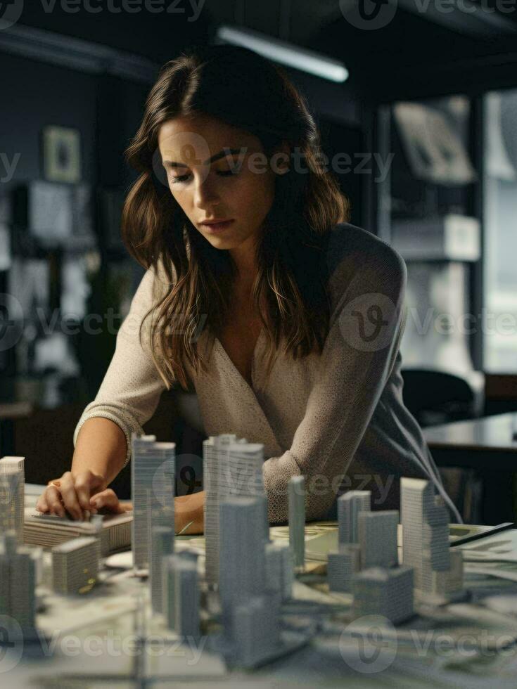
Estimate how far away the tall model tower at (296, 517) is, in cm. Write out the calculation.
Opposite edges: (296, 475), (296, 571)
Physical size ≈ 11.2 cm
Apparent size = 571 − 475 = 96 px
Focal length ≈ 980 px
Depth = focal length × physical size ÷ apparent size = 980 × 11.2 ÷ 96 = 114.3 cm
